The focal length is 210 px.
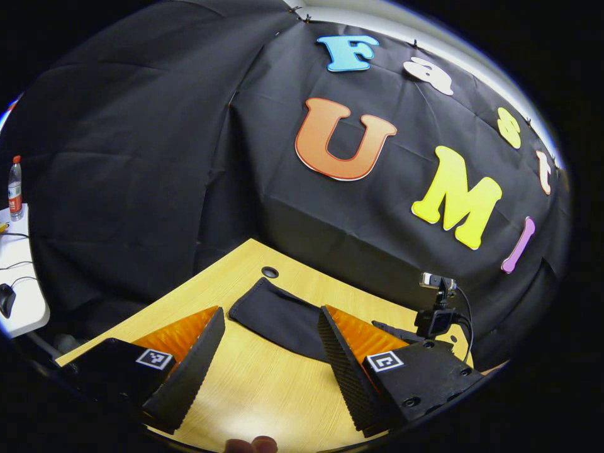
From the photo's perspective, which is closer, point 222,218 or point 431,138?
point 431,138

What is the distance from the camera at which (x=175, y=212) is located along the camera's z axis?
0.637 meters

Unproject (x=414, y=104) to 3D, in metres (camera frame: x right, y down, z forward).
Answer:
(0.419, -0.489, 0.508)

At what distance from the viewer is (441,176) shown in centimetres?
54.2

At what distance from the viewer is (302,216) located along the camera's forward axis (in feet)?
2.175

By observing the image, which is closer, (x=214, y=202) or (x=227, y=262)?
(x=227, y=262)

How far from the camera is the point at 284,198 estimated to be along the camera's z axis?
663 millimetres

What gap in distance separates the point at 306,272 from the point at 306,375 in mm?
403

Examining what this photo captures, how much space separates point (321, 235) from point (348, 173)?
0.245m

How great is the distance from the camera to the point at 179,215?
65.4 centimetres

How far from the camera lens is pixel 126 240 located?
1.678 feet

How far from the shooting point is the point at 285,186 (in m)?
0.657

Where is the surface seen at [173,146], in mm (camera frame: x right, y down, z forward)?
(-410, -303, 512)

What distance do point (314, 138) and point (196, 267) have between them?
30.67 inches

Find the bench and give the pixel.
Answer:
[266, 384]

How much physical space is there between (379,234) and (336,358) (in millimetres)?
587

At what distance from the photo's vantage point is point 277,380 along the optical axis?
0.238 m

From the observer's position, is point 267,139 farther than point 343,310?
Yes
